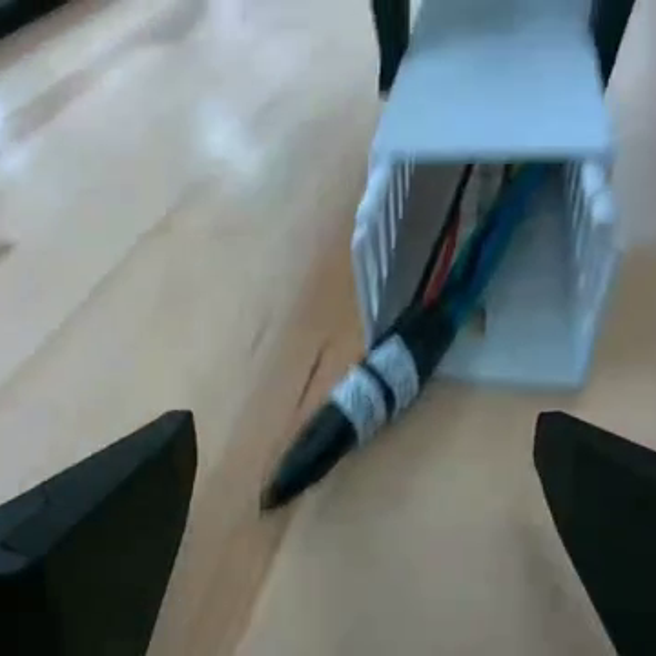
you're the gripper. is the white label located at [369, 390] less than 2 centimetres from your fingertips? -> No
